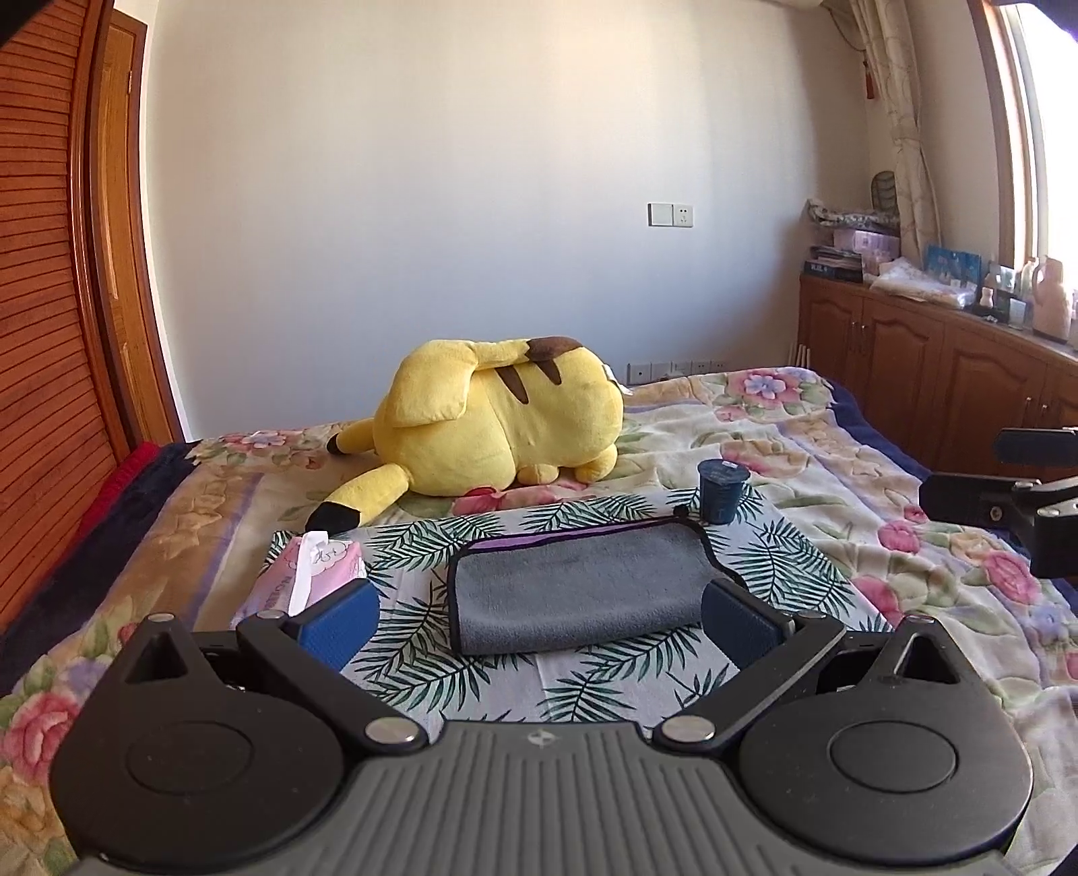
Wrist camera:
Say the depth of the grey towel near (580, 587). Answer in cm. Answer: 50.5
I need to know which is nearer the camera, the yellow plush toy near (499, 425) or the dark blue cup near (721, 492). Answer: dark blue cup
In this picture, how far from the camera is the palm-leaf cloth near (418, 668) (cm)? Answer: 41.8
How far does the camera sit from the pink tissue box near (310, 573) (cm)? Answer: 45.3
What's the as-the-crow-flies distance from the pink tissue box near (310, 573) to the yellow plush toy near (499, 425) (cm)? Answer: 36.2
